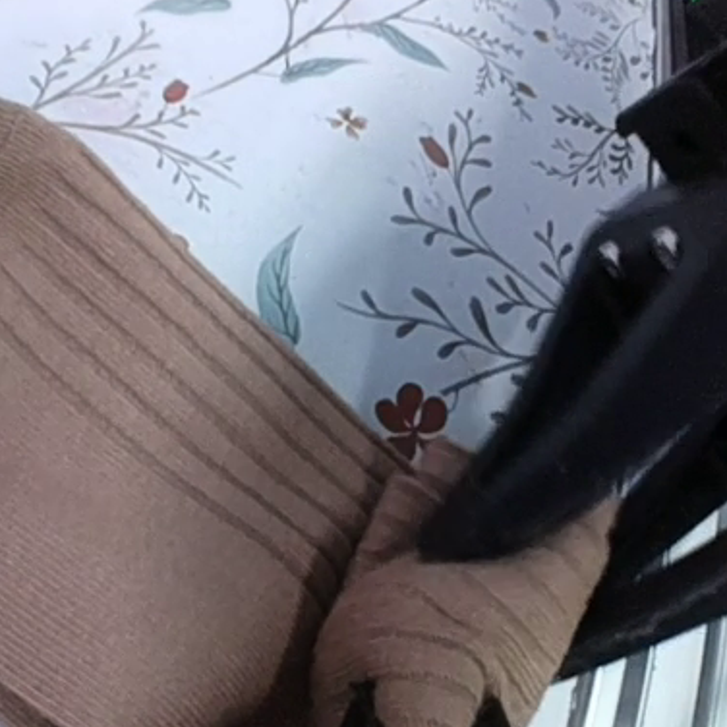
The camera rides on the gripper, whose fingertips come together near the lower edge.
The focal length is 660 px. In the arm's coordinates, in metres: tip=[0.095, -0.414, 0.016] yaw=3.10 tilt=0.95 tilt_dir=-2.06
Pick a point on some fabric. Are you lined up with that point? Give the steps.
Fabric: at (91, 488)
Going straight down, the gripper lands at: (370, 713)
Gap right in the picture ≈ -0.051 m
Gap up in the picture ≈ 0.033 m
Picture right, in the arm's axes = (cos(yaw), sin(yaw)) = (cos(3.10), sin(3.10)) = (-0.999, 0.042)
Picture up, in the arm's axes = (-sin(yaw), cos(yaw)) = (-0.042, -0.999)
Move = gap right × picture right + gap up × picture up = -0.051 × (-0.999, 0.042) + 0.033 × (-0.042, -0.999) = (0.050, -0.035) m
Goal = tip + move = (0.095, -0.414) + (0.050, -0.035) = (0.145, -0.449) m
Length of the move = √(0.050² + (-0.035)²) = 0.061 m
Lined up (within 0.02 m)? 0.061 ≥ 0.02, so no
